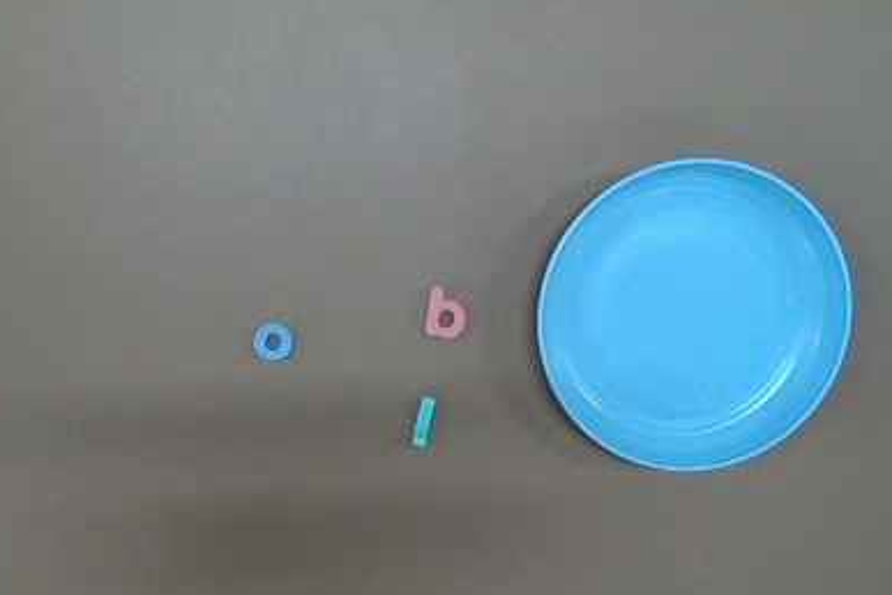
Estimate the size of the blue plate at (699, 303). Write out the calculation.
True size ~ 19.9 cm
Edge pixels: (538, 314), (851, 314)
Apparent size = 851 - 538 = 313 px
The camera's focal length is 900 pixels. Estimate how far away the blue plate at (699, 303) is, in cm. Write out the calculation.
Distance = focal length * true size / apparent size = 900 * 19.9 / 313 = 57.2 cm
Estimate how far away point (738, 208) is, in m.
0.566
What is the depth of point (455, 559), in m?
0.604
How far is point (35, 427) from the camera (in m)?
0.599
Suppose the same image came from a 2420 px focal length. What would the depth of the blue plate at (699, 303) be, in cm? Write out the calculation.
Distance = focal length * true size / apparent size = 2420 * 19.9 / 313 = 153.9 cm
